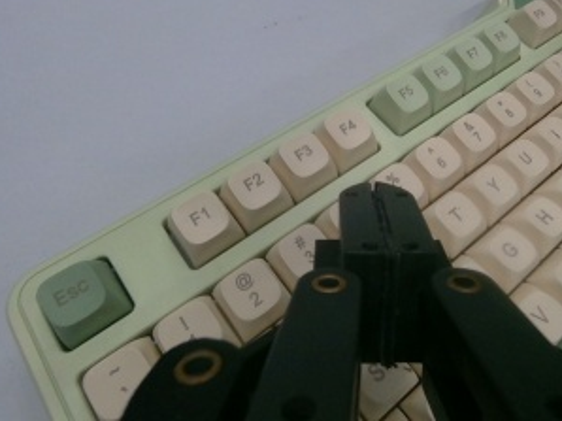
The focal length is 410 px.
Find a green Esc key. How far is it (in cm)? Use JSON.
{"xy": [83, 301], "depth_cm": 10.7}
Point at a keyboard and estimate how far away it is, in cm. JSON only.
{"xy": [545, 127], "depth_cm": 15.6}
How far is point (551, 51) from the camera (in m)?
0.18
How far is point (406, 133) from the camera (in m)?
0.16
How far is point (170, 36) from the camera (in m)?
0.22
